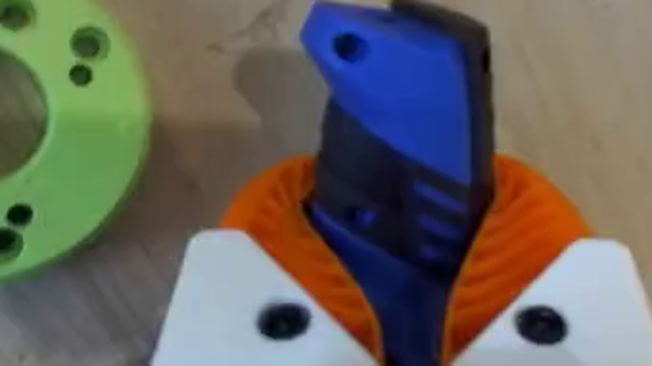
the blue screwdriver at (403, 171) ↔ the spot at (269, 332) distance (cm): 5.0
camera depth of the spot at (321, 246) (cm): 16.9
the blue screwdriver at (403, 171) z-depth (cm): 17.0
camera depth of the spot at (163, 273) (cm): 23.8
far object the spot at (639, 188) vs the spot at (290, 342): spot at (639, 188)
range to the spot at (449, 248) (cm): 17.5
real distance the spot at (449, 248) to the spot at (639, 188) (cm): 20.6
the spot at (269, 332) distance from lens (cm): 14.8
